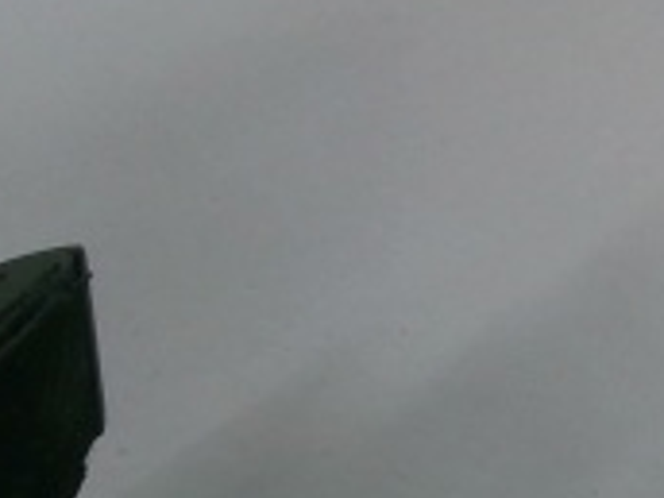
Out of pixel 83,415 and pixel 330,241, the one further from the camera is pixel 330,241.
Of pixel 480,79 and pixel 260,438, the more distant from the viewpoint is pixel 480,79.
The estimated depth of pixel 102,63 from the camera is 16.9cm.
